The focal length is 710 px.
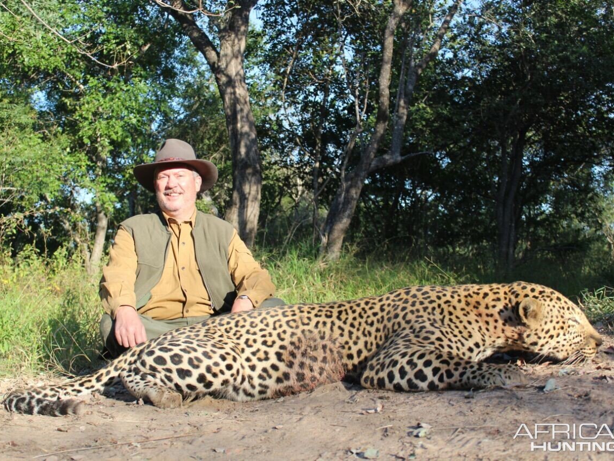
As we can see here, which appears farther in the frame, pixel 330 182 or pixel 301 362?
pixel 330 182

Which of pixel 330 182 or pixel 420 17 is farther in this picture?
pixel 330 182

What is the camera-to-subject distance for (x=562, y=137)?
40.4ft

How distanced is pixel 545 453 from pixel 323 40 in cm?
995

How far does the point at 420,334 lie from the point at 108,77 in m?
8.23

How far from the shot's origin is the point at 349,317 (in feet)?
15.3

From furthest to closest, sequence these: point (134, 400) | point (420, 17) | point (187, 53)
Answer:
1. point (187, 53)
2. point (420, 17)
3. point (134, 400)

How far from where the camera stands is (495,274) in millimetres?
10370

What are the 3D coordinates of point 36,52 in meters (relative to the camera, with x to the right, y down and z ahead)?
(-3.68, -2.42, 9.71)

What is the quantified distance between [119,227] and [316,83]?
7.78 meters

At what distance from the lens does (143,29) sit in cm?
1070

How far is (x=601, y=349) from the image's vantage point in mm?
4930

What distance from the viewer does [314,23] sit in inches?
466

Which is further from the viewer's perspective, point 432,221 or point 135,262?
point 432,221

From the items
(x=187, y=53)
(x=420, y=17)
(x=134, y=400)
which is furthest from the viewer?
(x=187, y=53)

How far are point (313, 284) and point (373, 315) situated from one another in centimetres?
323

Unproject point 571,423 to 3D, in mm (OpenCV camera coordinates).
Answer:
(1201, 879, 3244)

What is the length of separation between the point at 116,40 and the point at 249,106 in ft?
7.17

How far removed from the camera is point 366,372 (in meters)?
4.29

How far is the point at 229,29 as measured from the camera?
33.3 feet

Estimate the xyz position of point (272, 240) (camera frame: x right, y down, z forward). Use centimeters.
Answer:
(-55, 16, 1143)

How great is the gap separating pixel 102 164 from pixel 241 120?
8.29 ft

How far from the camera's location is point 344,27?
1187 cm
